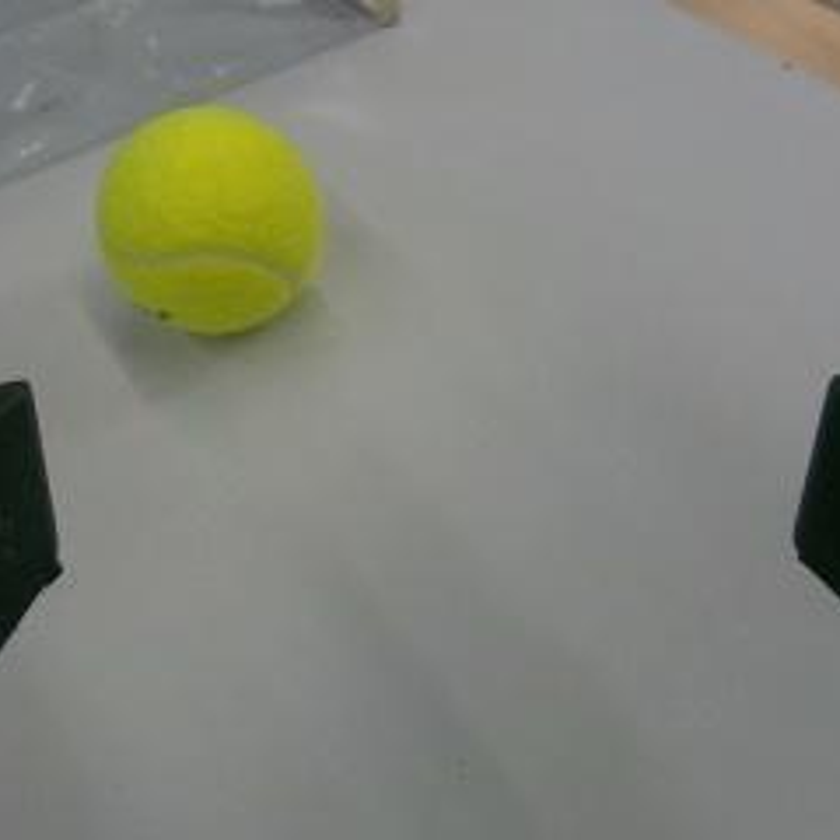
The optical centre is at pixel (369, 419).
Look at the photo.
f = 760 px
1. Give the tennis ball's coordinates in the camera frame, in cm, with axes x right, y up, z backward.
(-4.2, 5.9, -20.0)
